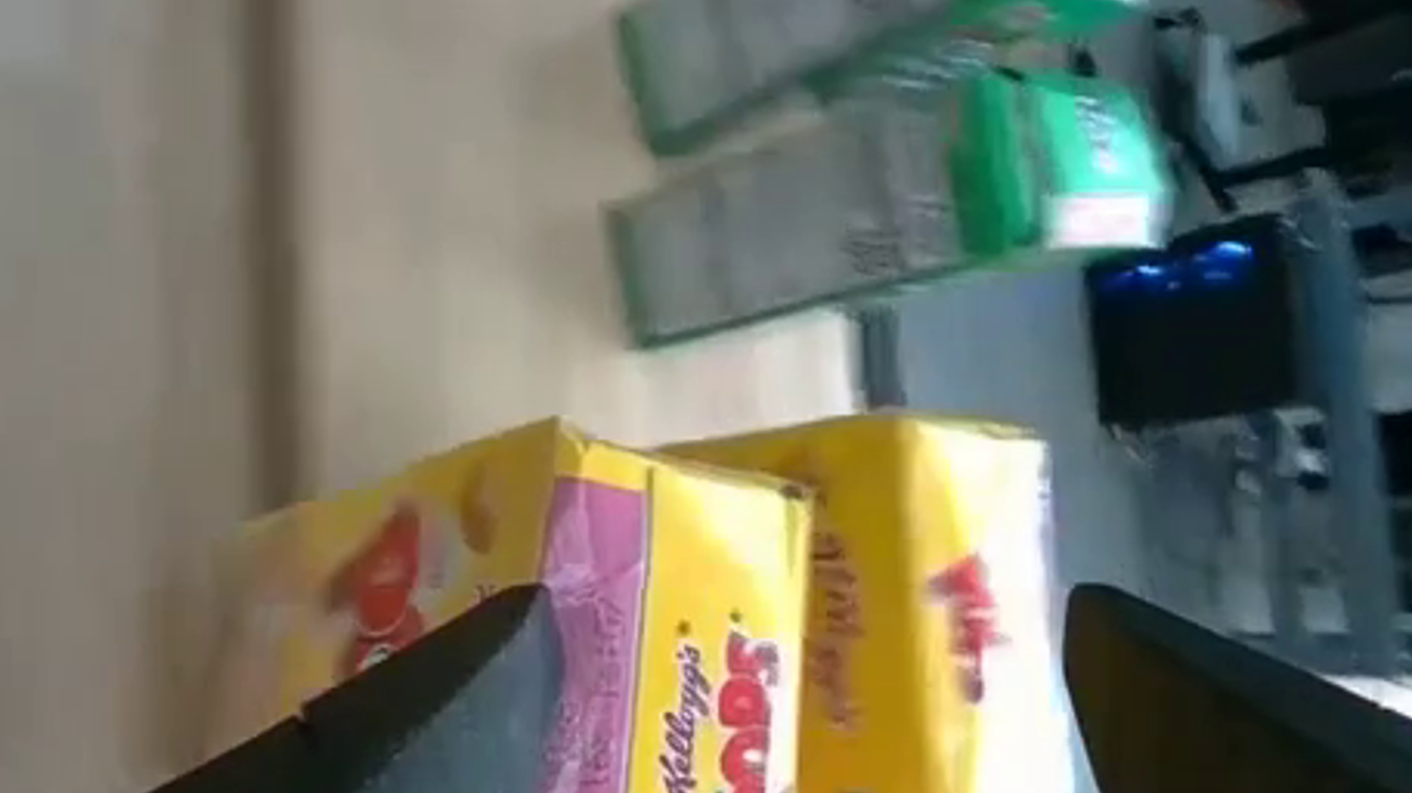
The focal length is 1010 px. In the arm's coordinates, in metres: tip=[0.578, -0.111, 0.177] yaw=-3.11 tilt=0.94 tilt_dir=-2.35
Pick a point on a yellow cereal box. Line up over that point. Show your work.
Yellow cereal box: pixel (933, 710)
Spot straight below the gripper: (709, 625)
Error right in the image ≈ 0.043 m
Error up in the image ≈ -0.011 m
Image right, in the arm's axes = (cos(yaw), sin(yaw)) = (cos(-3.11), sin(-3.11)) = (-1.000, -0.032)
Image up, in the arm's axes = (-sin(yaw), cos(yaw)) = (0.032, -1.000)
Move = error right * image right + error up * image up = 0.043 * (-1.000, -0.032) + (-0.011) * (0.032, -1.000) = (-0.043, 0.010) m
Target = tip + move = (0.578, -0.111) + (-0.043, 0.010) = (0.535, -0.101) m
Length of the move = sqrt((-0.043)^2 + 0.010^2) = 0.044 m
Already lined up (within 0.02 m)? 0.044 >= 0.02, so no
